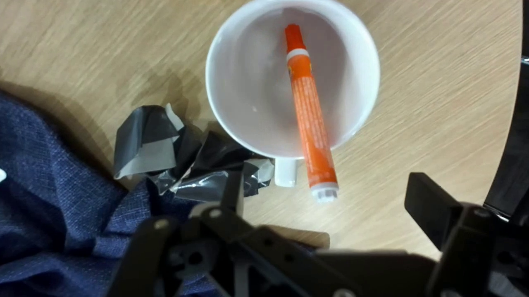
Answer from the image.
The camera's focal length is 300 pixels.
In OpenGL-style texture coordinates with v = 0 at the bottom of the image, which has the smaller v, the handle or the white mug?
The handle
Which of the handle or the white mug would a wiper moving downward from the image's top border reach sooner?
The white mug
